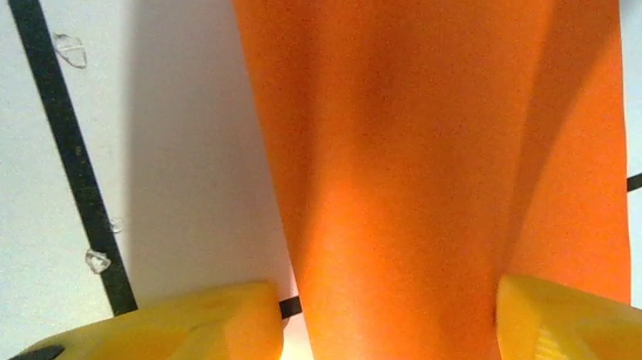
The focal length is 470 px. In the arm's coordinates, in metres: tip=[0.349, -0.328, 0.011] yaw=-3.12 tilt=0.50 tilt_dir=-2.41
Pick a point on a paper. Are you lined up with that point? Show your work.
Paper: at (410, 77)
Going straight down, the gripper lands at: (380, 295)
Error right in the picture: about 0.007 m
Error up in the picture: about 0.044 m
Picture right, in the arm's axes = (cos(yaw), sin(yaw)) = (cos(-3.12), sin(-3.12)) = (-1.000, -0.022)
Picture up, in the arm's axes = (-sin(yaw), cos(yaw)) = (0.022, -1.000)
Move = error right * picture right + error up * picture up = 0.007 * (-1.000, -0.022) + 0.044 * (0.022, -1.000) = (-0.006, -0.044) m
Target = tip + move = (0.349, -0.328) + (-0.006, -0.044) = (0.343, -0.372) m
Length of the move = sqrt((-0.006)^2 + (-0.044)^2) = 0.044 m
Lined up (within 0.02 m)? 0.044 >= 0.02, so no
